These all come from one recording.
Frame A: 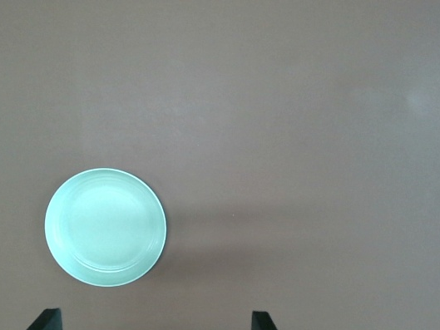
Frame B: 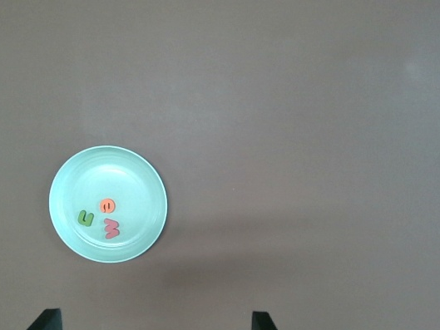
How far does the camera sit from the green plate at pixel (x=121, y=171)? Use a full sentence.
The green plate at pixel (x=121, y=171) sits 55.1 cm from the camera.
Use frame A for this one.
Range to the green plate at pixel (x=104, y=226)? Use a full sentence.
The picture puts the green plate at pixel (x=104, y=226) at a depth of 54.6 cm.
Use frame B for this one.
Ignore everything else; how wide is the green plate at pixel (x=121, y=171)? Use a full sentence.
For the green plate at pixel (x=121, y=171), the width is 20.0 cm.
